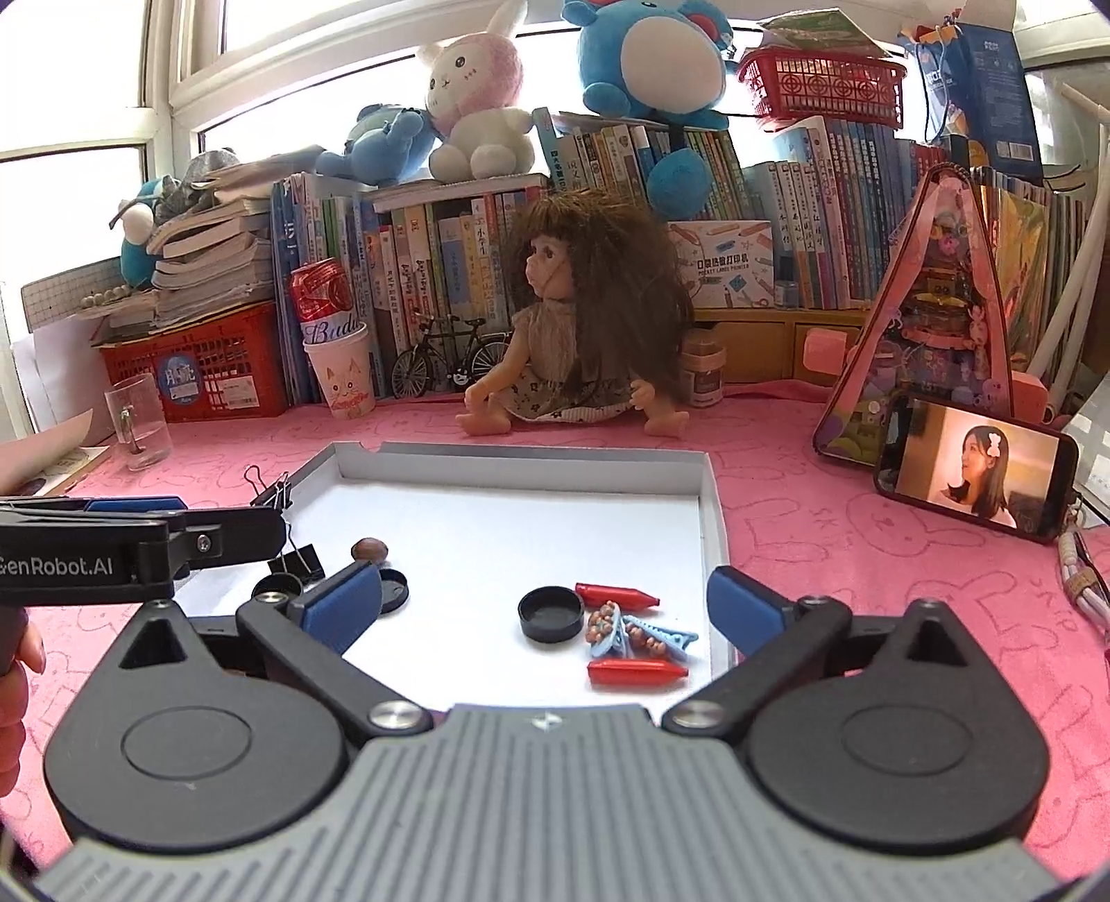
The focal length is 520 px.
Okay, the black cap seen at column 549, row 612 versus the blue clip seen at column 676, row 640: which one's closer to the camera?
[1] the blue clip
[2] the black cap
1

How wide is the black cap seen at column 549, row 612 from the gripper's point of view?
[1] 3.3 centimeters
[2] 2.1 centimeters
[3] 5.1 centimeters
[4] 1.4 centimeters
1

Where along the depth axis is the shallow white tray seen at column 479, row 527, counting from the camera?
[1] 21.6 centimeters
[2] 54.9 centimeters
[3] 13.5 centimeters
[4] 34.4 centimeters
4

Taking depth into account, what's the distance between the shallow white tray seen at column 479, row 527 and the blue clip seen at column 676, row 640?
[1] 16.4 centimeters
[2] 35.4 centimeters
1

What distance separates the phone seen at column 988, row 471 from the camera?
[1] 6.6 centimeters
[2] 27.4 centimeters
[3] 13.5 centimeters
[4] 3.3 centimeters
2

